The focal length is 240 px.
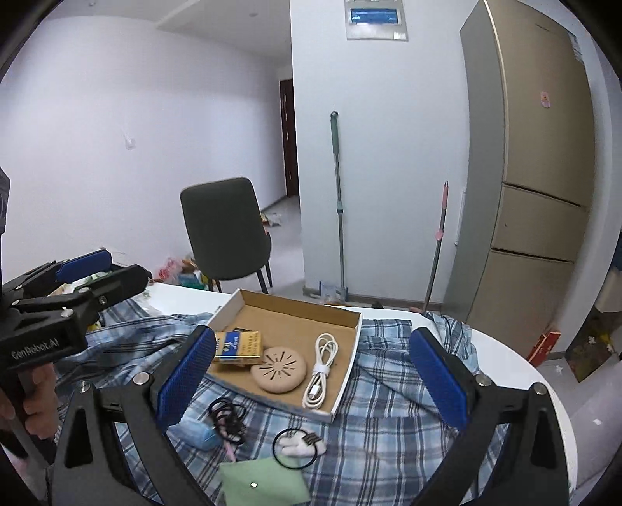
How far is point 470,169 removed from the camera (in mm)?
945

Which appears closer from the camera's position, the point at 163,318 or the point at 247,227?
the point at 163,318

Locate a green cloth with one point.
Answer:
(264, 482)

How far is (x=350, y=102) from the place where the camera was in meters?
1.042

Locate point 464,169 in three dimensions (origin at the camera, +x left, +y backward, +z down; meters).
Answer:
(-0.817, -1.003, -0.480)

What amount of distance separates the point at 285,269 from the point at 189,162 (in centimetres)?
141.0

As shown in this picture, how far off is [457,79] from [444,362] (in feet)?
4.539

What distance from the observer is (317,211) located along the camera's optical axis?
1395 mm

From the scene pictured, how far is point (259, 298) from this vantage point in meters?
0.442

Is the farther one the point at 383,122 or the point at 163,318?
the point at 383,122

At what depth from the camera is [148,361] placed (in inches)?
12.08

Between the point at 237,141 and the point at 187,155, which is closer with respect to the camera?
the point at 187,155

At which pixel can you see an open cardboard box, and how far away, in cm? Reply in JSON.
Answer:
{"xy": [272, 315], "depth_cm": 43.8}

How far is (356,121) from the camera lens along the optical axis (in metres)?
1.084

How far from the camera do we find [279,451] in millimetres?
220

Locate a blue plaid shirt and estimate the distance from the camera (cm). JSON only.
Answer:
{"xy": [388, 409], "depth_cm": 26.3}

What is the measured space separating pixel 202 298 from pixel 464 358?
0.546 metres

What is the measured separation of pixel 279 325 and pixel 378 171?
104.7 centimetres

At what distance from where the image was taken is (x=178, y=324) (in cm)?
37.4

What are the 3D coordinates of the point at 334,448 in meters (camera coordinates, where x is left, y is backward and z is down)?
(-0.030, -0.223, 0.228)
